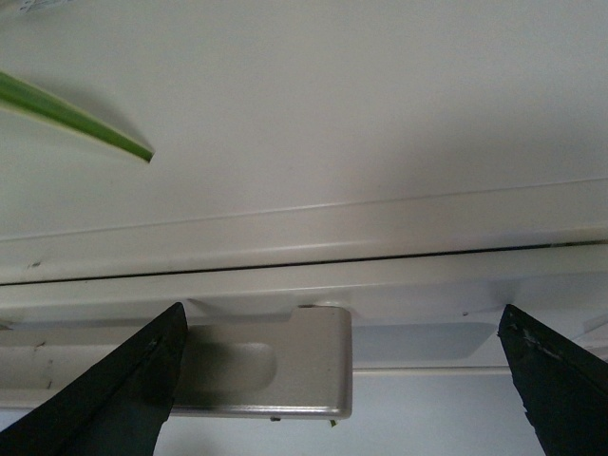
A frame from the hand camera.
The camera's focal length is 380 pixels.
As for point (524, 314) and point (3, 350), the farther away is point (3, 350).
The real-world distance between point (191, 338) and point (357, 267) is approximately 0.048 meters.
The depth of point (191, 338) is 0.101 meters.
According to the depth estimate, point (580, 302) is 0.096 meters from the camera.
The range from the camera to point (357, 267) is 0.094 meters.
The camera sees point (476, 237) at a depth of 0.087 meters.
